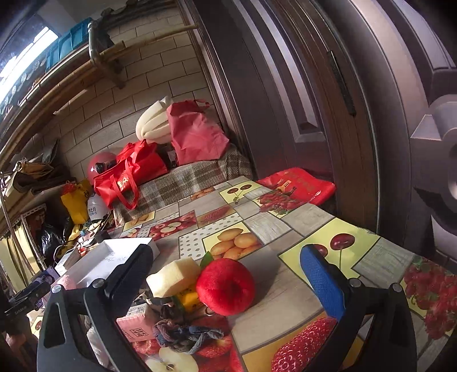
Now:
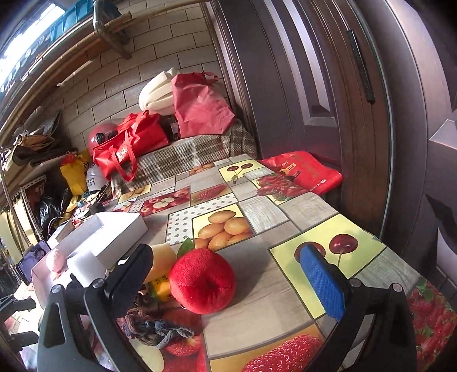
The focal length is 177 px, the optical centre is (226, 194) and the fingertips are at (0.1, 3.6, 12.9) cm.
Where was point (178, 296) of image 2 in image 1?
[207, 300]
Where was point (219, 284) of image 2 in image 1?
[242, 286]
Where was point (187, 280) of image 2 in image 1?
[216, 284]
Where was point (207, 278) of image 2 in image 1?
[232, 281]
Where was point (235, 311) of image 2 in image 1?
[257, 310]
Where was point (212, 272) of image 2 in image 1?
[235, 276]
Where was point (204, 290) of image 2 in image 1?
[230, 292]
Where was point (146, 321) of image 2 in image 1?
[179, 328]
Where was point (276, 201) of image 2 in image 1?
[278, 215]
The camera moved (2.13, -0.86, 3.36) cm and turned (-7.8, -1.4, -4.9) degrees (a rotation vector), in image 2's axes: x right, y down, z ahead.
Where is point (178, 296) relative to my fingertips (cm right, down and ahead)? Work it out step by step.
Same point in image 1: (207, 300)
Lens distortion: too large to triangulate
Estimated depth ≈ 14.1 cm
Right of the camera ≈ -4.5 cm
Down from the camera ≈ 9.5 cm
From the fingertips = (right, down, depth) − fingertips = (-4.5, 9.5, 14.1) − (0.1, 3.6, 12.9) = (-4.6, 5.9, 1.2) cm
Would the fingertips close on that exact spot? no
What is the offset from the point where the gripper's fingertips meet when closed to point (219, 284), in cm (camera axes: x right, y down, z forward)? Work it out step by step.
Same point in image 1: (242, 286)
Lens distortion: large, but it has little effect on this depth
Without the rotation = (242, 286) rotated by (7.8, 1.4, 4.9) degrees = (239, 259)
Shift in y = 259 − 284 = -25 px
Pixels from centre = 259 − 194 = 65 px
Depth = (focal length × move down − pixels from centre × move ahead) / shift = (177 × (-0.86) − 65 × 3.36) / (-25) = (-152.22 − 218.4) / (-25) = -370.62 / (-25) = 14.8 cm
Right of the camera ≈ -0.7 cm
Down from the camera ≈ 8.3 cm
From the fingertips = (right, down, depth) − fingertips = (-0.7, 8.3, 14.8) − (0.1, 3.6, 12.9) = (-0.8, 4.7, 1.9) cm
Would the fingertips close on that exact spot? no
